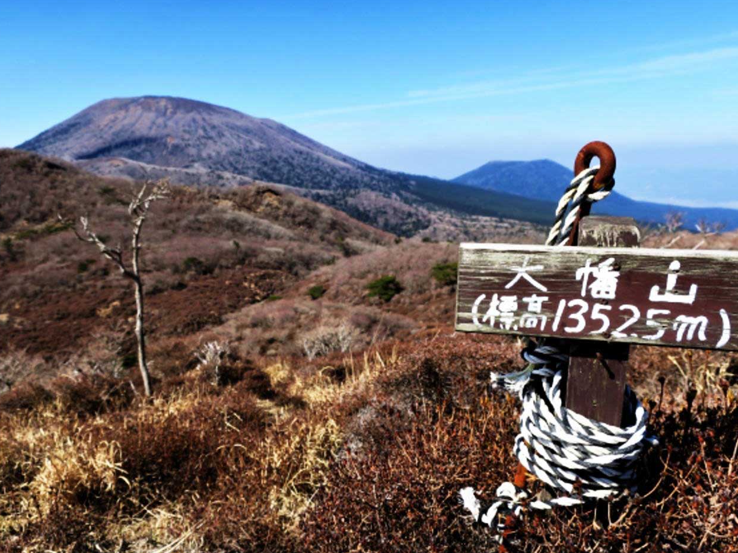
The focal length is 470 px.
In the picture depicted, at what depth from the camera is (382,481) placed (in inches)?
79.6

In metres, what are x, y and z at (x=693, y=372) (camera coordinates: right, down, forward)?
(2.76, 0.82, 3.97)

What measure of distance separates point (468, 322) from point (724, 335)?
0.76m

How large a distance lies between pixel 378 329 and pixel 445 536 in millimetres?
9183

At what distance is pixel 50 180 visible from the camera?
36707 millimetres

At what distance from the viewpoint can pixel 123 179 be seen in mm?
42919

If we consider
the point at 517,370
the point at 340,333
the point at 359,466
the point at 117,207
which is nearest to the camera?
the point at 359,466

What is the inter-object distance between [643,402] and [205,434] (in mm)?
3052

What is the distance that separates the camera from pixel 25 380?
339 inches

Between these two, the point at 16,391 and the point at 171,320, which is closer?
the point at 16,391

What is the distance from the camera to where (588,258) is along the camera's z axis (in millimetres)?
1485

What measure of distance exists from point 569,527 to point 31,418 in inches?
234

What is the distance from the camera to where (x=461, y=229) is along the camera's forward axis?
68.1m

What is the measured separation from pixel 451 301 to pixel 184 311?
10.8 m

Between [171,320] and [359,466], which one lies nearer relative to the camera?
[359,466]

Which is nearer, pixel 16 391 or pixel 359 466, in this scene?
pixel 359 466

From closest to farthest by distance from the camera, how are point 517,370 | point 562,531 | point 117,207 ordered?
point 562,531, point 517,370, point 117,207

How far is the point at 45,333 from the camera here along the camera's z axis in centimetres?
1718

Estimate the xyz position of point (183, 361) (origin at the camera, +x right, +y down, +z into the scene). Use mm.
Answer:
(-3611, 1666, 9136)

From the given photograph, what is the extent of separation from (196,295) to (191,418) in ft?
60.6

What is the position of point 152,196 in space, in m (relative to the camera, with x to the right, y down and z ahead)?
(-2.78, -1.03, 6.03)

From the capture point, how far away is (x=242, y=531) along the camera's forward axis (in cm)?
253

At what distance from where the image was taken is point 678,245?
14.4m
